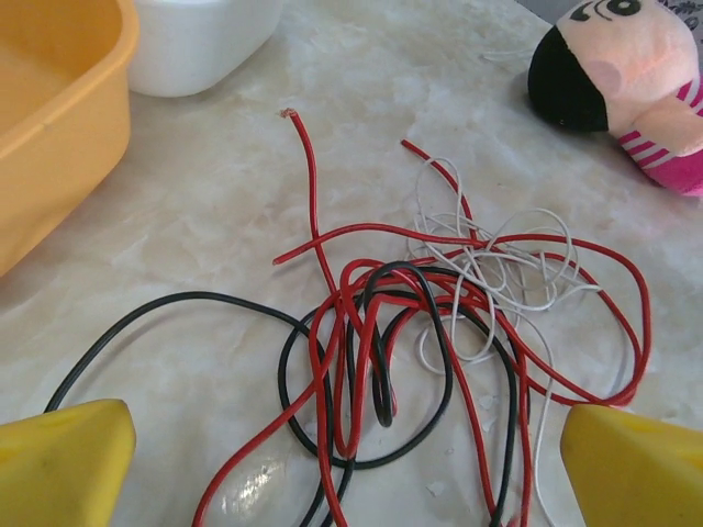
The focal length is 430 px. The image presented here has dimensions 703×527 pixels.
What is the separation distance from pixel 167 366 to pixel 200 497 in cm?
5.0

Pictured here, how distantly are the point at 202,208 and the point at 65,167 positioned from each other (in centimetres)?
6.5

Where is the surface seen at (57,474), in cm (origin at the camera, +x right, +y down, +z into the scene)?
(-4.8, 3.5, 7.2)

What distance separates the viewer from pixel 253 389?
0.567 feet

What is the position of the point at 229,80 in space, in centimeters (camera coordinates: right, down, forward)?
(-7.1, -11.6, 26.7)

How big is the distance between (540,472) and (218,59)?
25.8 cm

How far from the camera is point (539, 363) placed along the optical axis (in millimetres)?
203

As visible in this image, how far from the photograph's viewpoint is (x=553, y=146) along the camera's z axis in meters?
0.332

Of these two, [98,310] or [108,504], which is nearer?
[108,504]

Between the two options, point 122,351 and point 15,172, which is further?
point 122,351

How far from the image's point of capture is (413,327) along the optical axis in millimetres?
209

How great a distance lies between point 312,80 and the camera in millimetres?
291

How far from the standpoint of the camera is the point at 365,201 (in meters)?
0.245

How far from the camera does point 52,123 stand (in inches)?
5.22

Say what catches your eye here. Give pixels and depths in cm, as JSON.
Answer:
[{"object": "pale marbled tabletop", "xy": [220, 187], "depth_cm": 22.1}]

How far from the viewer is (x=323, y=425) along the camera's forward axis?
156mm

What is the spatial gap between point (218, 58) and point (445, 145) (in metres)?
0.154

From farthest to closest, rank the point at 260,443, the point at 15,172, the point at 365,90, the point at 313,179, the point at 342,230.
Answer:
the point at 365,90, the point at 313,179, the point at 342,230, the point at 260,443, the point at 15,172
